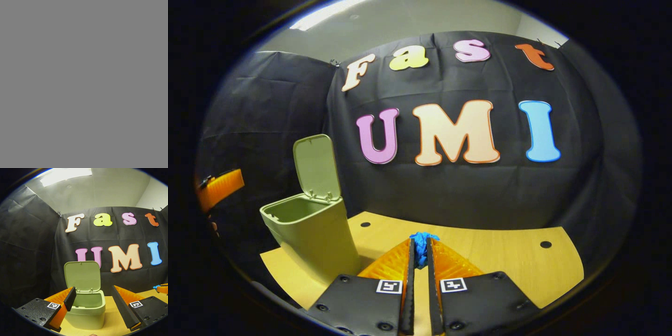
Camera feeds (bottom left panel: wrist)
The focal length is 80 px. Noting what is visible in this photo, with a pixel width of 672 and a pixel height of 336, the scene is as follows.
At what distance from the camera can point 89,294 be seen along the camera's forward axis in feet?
1.12

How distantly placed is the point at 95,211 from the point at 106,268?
0.83m

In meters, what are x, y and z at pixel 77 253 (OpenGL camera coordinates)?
(-0.074, -0.025, -0.822)

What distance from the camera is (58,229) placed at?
0.97 meters

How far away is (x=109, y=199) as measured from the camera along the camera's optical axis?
150.6 cm

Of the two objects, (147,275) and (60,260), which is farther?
(60,260)

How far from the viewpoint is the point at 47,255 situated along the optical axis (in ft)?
2.64

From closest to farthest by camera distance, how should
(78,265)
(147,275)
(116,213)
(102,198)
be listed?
(78,265), (147,275), (116,213), (102,198)

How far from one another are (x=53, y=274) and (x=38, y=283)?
0.28 meters

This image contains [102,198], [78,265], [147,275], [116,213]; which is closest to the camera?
[78,265]

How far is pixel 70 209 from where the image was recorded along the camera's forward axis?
78.42 inches

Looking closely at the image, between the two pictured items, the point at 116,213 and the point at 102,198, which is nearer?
the point at 116,213

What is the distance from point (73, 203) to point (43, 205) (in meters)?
1.50

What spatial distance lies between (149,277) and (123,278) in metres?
0.32

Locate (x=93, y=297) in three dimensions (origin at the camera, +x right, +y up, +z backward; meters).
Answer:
(0.040, -0.285, -0.337)

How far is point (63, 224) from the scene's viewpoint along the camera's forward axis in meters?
0.97

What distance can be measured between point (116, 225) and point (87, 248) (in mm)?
459

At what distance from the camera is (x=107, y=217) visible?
0.80 meters

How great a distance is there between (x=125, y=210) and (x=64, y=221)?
0.87 metres

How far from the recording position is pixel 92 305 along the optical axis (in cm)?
34.1

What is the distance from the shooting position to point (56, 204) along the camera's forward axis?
5.786ft

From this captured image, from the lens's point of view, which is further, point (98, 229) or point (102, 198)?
point (102, 198)

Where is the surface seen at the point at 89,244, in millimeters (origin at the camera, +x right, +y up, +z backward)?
(53, 90, -796)
